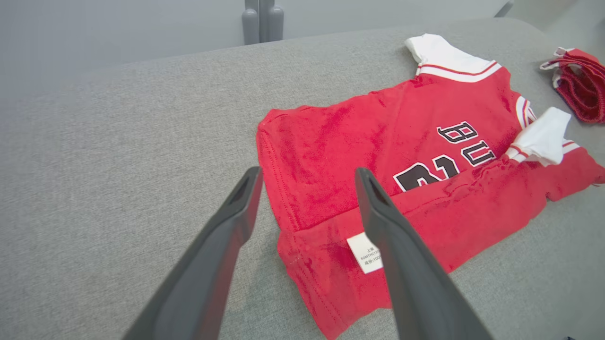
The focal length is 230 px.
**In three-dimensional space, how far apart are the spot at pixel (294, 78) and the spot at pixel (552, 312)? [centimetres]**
41.6 centimetres

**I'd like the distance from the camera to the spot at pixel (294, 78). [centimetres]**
30.4 centimetres

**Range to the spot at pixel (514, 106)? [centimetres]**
33.3 centimetres

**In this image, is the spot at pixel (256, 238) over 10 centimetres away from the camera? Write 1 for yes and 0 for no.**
1

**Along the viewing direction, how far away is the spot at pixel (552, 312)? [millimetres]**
243 millimetres

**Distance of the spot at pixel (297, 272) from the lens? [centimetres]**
19.2 centimetres

